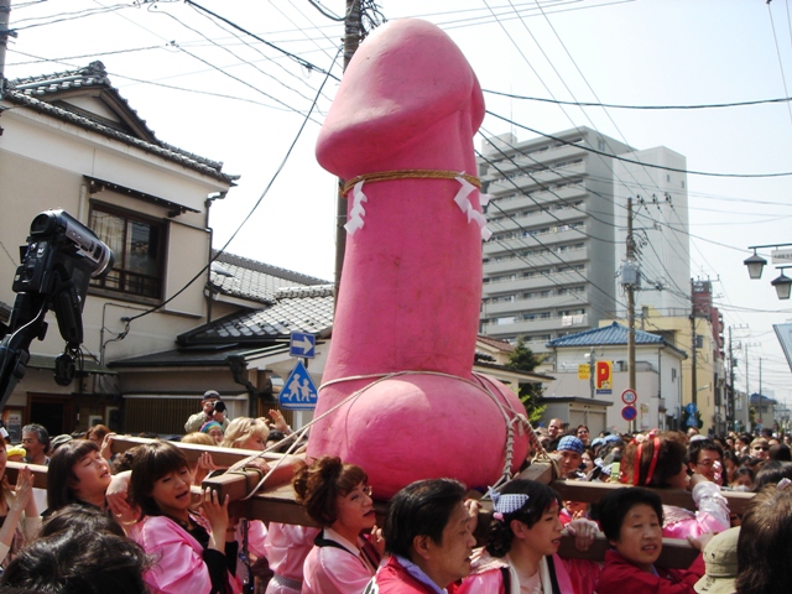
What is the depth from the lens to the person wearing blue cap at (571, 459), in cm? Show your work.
Edge pixels: (565, 435), (572, 477)
Physical size across the view ≈ 37.2 cm
Size in pixels = √((572 - 565)² + (477 - 435)²) = 43 px
Focal length ≈ 740 px
Depth = focal length · physical size / size in pixels = 740 · 37.2 / 43 = 640.2 cm
